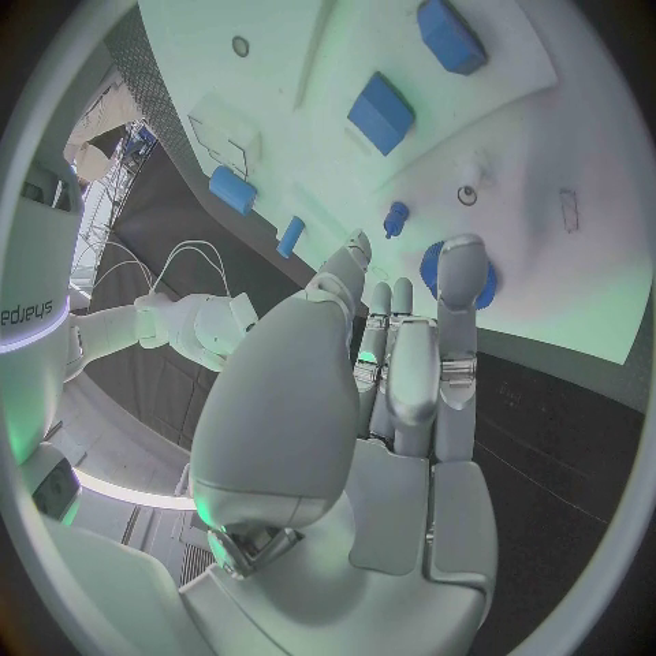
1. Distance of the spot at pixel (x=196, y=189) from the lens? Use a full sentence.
Relative to the camera, the spot at pixel (x=196, y=189) sits at a depth of 0.361 metres.
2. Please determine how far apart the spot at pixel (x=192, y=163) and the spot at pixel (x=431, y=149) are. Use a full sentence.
The straight-line distance between the spot at pixel (x=192, y=163) and the spot at pixel (x=431, y=149) is 0.400 metres.
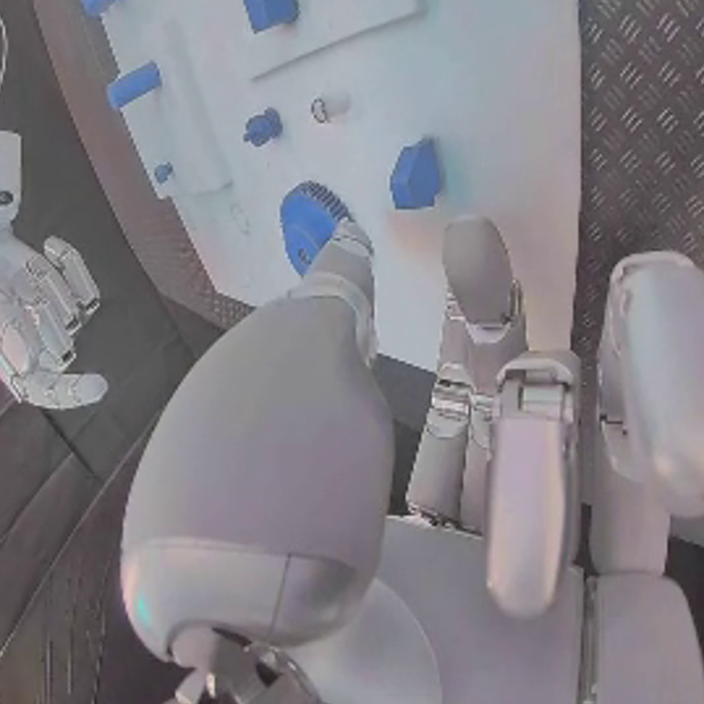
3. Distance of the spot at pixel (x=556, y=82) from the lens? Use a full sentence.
Relative to the camera, the spot at pixel (x=556, y=82) sits at a depth of 0.089 metres.
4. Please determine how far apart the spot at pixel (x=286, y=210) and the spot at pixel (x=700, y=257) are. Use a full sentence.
The straight-line distance between the spot at pixel (x=286, y=210) and the spot at pixel (x=700, y=257) is 0.208 metres.
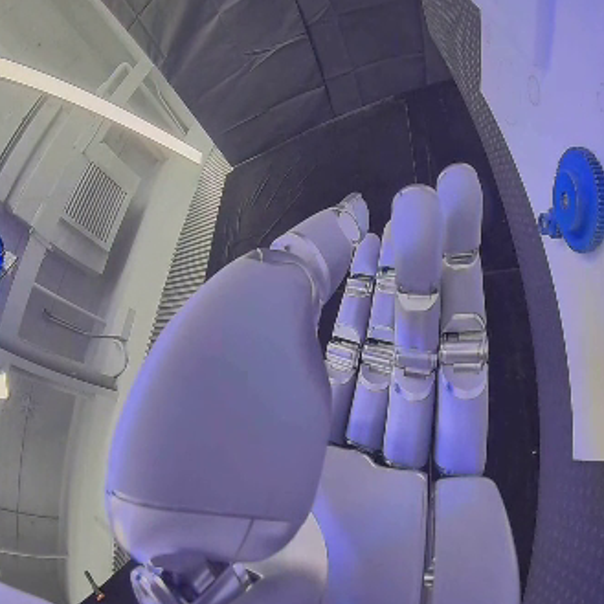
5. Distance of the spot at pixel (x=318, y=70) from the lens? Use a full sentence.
Relative to the camera, the spot at pixel (x=318, y=70) sits at a depth of 1.023 metres.
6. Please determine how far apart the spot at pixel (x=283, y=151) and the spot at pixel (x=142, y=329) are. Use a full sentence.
The straight-line distance between the spot at pixel (x=283, y=151) and the spot at pixel (x=142, y=329) is 1.313 metres.
